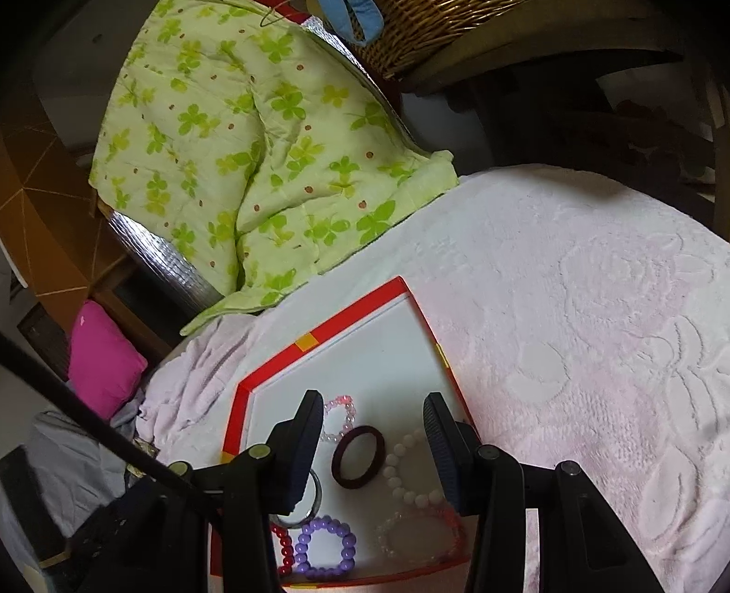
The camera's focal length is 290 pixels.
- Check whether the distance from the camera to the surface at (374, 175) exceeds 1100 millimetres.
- no
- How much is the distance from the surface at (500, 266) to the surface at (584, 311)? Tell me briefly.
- Estimated: 109 millimetres.
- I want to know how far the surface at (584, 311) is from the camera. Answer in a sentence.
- The surface at (584, 311) sits about 177 millimetres away.
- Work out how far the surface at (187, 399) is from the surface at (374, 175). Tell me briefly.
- About 658 millimetres, straight-line.
